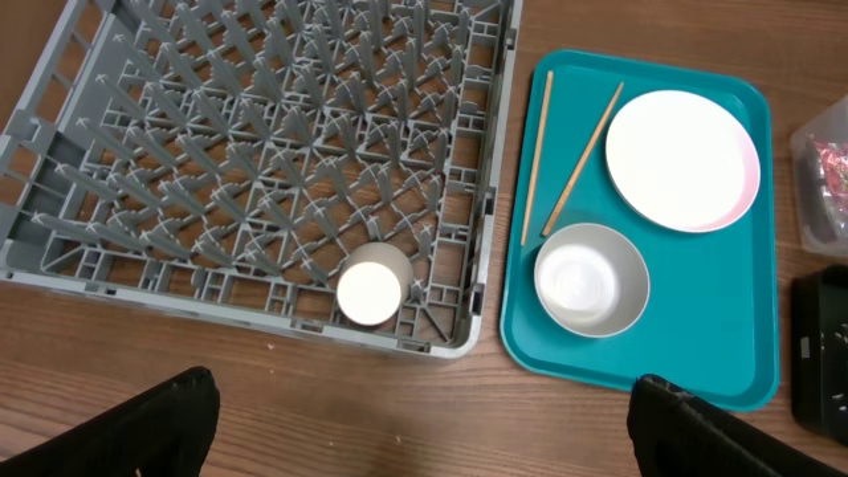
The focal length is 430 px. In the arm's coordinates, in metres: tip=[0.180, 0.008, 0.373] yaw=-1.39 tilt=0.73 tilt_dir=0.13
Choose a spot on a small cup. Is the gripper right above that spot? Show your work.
Small cup: at (590, 273)
Spot straight below the gripper: (407, 368)
Gap right in the picture: about 0.204 m
Gap up in the picture: about 0.105 m
Picture right, in the arm's axes = (cos(yaw), sin(yaw)) = (cos(-1.39), sin(-1.39)) = (0.180, -0.984)
Picture up, in the arm's axes = (-sin(yaw), cos(yaw)) = (0.984, 0.180)
Move = gap right * picture right + gap up * picture up = 0.204 * (0.180, -0.984) + 0.105 * (0.984, 0.180) = (0.140, -0.182) m
Goal = tip + move = (0.180, 0.008) + (0.140, -0.182) = (0.320, -0.174) m
Length of the move = sqrt(0.140^2 + (-0.182)^2) = 0.230 m
Lined up (within 0.02 m)? 0.230 >= 0.02, so no
